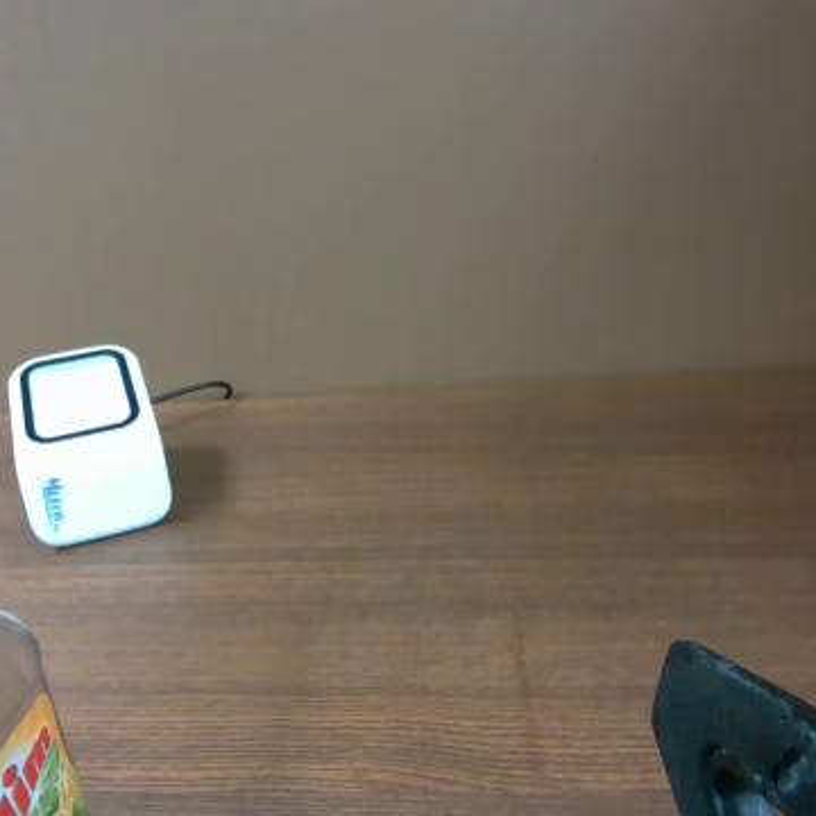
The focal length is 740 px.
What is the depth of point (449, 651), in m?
0.352
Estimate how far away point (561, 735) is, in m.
0.304
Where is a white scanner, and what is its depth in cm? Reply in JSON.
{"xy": [94, 479], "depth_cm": 44.9}
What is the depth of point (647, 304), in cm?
57.4
